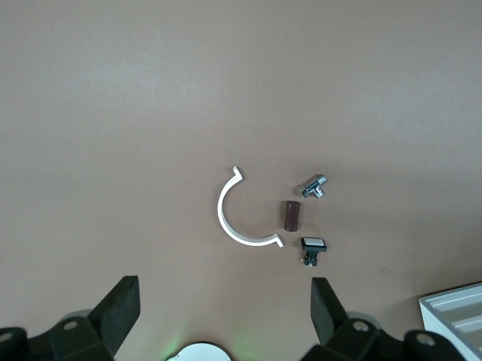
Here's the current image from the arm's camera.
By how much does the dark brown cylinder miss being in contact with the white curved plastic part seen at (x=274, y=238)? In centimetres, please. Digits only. 2
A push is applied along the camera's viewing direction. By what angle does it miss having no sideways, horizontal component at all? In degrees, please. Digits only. 12
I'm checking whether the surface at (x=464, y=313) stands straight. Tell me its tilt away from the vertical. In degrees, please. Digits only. 13
